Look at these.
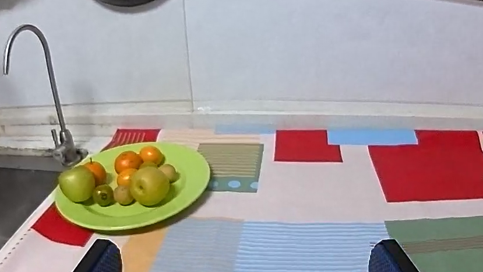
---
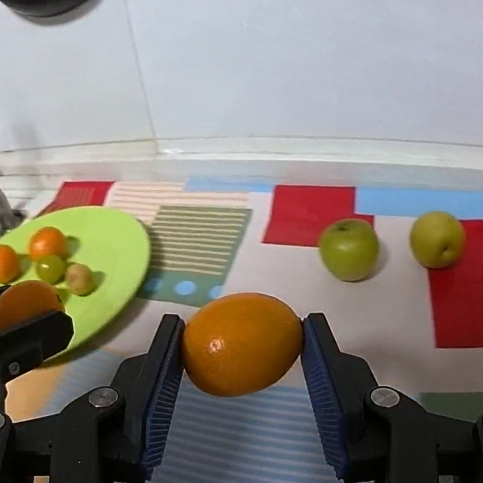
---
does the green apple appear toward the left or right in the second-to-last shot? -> left
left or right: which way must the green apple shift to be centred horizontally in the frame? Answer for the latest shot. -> left
